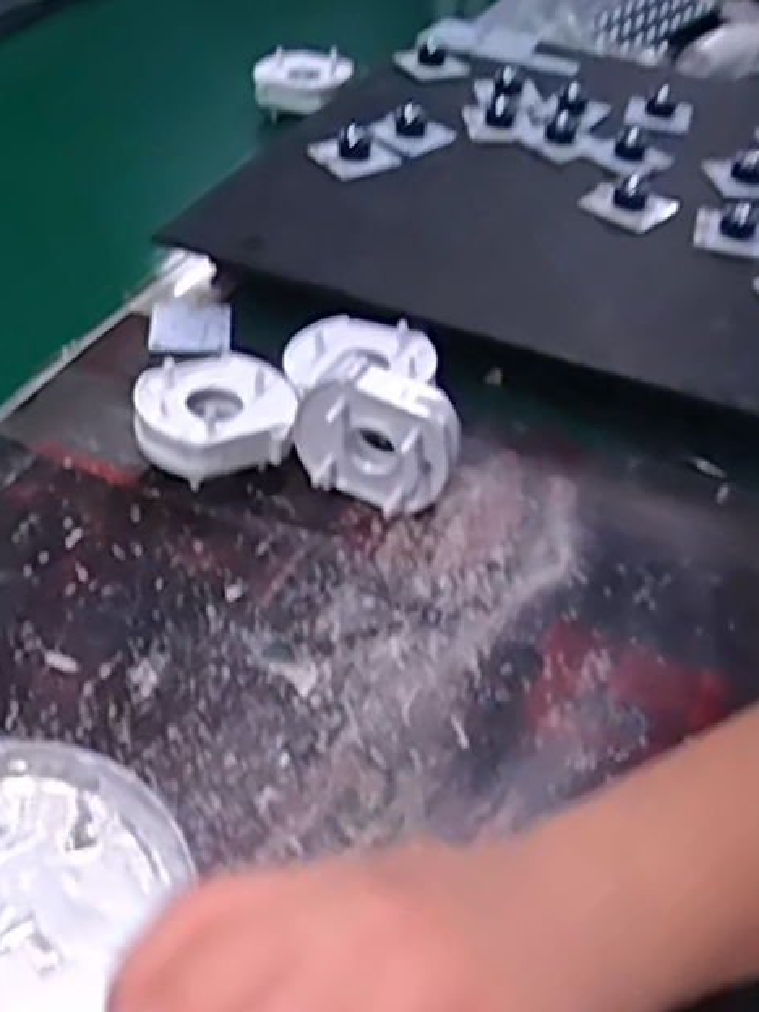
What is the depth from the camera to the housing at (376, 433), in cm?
45.3
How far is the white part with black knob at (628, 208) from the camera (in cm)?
61.6
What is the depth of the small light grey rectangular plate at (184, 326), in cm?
56.1
